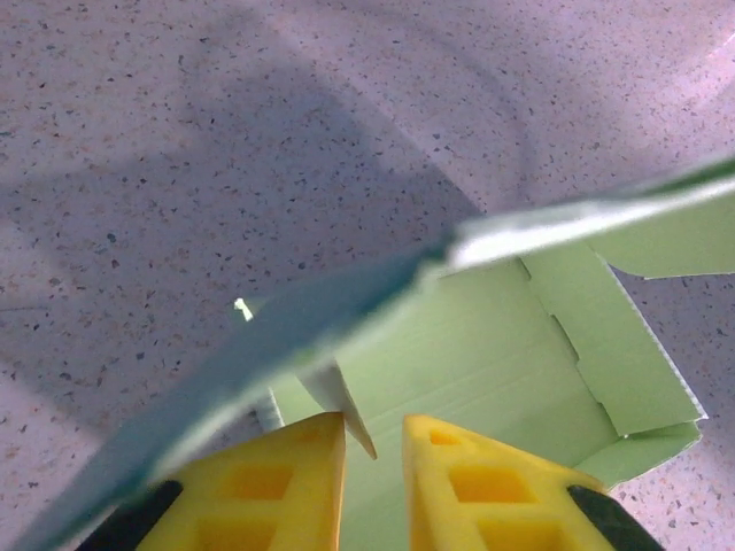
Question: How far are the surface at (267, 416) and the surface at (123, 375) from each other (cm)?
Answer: Close to 5.6 cm.

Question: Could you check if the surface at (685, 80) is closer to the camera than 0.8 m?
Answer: yes

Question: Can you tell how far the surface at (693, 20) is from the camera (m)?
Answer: 0.361 m or so.

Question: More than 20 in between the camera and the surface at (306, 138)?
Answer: no

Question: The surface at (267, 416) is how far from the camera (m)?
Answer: The camera is 0.179 m from the surface at (267, 416).

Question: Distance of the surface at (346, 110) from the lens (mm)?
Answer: Roughly 240 mm from the viewpoint.

